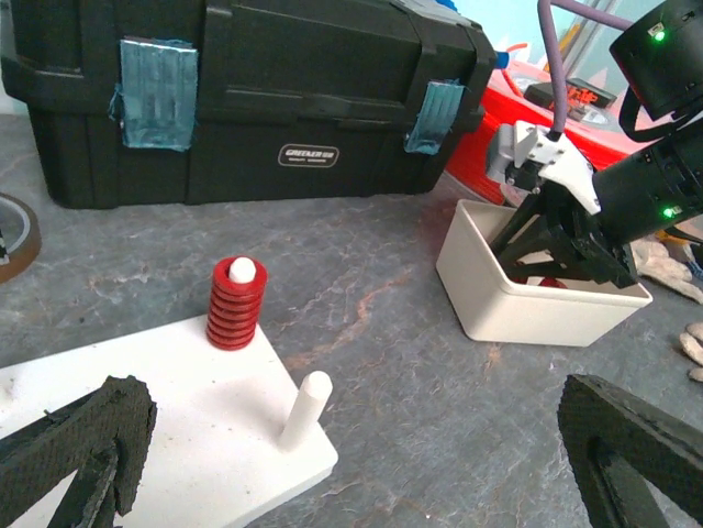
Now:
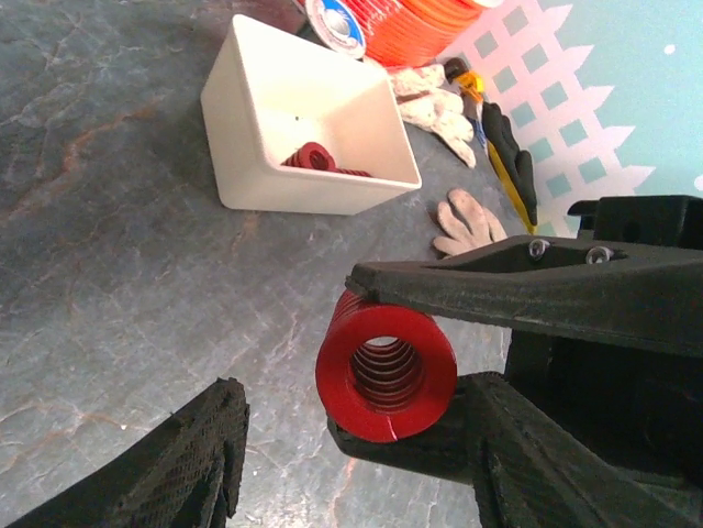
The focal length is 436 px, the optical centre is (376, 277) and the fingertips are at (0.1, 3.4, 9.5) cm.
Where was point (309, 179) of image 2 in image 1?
[545, 298]
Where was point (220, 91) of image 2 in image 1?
[452, 252]
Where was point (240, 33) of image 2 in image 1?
[464, 208]
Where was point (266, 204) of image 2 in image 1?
[505, 334]
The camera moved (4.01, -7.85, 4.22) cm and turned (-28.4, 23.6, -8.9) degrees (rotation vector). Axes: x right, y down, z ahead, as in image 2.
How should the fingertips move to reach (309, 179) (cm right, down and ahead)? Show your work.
Same point in image 1: (545, 298)
Lens distortion: small
Without the rotation = (545, 298) rotated by (28.4, -23.6, 8.9) degrees = (374, 86)
Disparity in y = 86 - 179 = -93 px
Pixels from centre = 86 - 277 = -191 px
Depth = (focal length * move down - pixels from centre * move ahead) / disparity = (436 * (-7.85) - (-191) * 4.22) / (-93) = (-3422.6 - (-806.02)) / (-93) = -2616.58 / (-93) = 28.1 cm
Right of the camera = (x - centre x) * depth / focal length = (309 - 376) * 28.1 / 436 = -4.3 cm
Down from the camera = (y - centre y) * depth / focal length = (179 - 277) * 28.1 / 436 = -6.3 cm
Offset = (right, down, depth) - fingertips = (-4.3, -6.3, 28.1) - (0.1, 3.4, 9.5) = (-4.4, -9.7, 18.6) cm
Between the fingers? no
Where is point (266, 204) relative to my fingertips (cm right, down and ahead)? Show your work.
Same point in image 1: (505, 334)
Lens distortion: small
Without the rotation = (505, 334) rotated by (28.4, -23.6, 8.9) degrees = (328, 115)
Disparity in y = 115 - 204 = -89 px
Pixels from centre = 115 - 277 = -162 px
Depth = (focal length * move down - pixels from centre * move ahead) / disparity = (436 * (-7.85) - (-162) * 4.22) / (-89) = (-3422.6 - (-683.64)) / (-89) = -2738.96 / (-89) = 30.8 cm
Right of the camera = (x - centre x) * depth / focal length = (266 - 376) * 30.8 / 436 = -7.8 cm
Down from the camera = (y - centre y) * depth / focal length = (204 - 277) * 30.8 / 436 = -5.2 cm
Offset = (right, down, depth) - fingertips = (-7.8, -5.2, 30.8) - (0.1, 3.4, 9.5) = (-7.9, -8.6, 21.3) cm
Between the fingers? no
